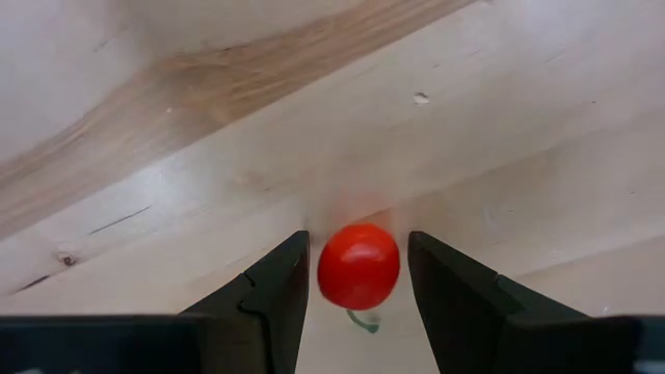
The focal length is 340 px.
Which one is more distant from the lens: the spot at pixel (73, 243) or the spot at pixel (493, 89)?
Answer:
the spot at pixel (73, 243)
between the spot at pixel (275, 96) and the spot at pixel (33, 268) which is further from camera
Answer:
the spot at pixel (33, 268)
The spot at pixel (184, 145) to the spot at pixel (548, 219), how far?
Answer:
108 millimeters
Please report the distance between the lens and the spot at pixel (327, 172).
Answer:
95 millimeters
